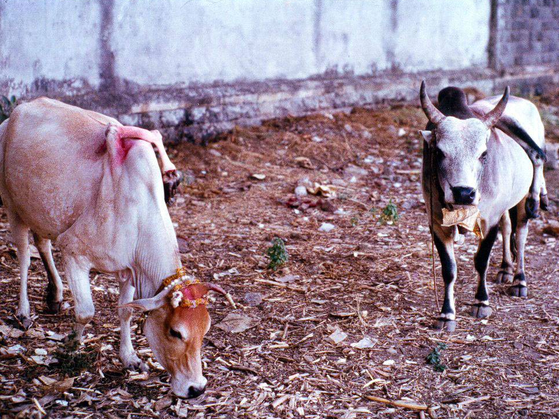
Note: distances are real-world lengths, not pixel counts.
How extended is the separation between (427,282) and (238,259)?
69.1 inches

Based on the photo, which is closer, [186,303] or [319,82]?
[186,303]

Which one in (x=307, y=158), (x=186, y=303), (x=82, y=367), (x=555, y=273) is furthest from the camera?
(x=307, y=158)

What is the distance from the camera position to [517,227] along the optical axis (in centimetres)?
543

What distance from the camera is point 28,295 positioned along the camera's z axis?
4972mm

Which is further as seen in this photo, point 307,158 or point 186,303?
point 307,158

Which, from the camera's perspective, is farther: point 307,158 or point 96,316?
point 307,158

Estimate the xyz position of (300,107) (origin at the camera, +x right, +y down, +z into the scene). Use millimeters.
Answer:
(326, -1598, 9491)

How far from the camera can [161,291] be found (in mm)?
3542

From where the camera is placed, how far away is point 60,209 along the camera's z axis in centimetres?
392

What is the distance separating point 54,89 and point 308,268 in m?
3.66

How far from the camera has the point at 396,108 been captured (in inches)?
416

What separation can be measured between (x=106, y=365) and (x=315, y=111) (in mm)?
6411

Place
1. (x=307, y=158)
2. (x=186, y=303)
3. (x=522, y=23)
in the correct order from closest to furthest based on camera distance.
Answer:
(x=186, y=303)
(x=307, y=158)
(x=522, y=23)

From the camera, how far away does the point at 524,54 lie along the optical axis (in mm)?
12348

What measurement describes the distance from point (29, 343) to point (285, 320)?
1.87 meters

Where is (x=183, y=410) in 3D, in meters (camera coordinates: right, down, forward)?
(-0.58, 1.21, 3.66)

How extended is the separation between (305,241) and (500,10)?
25.6 ft

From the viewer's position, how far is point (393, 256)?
594 cm

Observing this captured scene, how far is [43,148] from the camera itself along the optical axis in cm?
403

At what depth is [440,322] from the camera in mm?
4670

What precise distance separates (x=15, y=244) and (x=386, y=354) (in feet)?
9.42

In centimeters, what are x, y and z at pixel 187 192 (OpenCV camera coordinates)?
(-110, -20, 730)
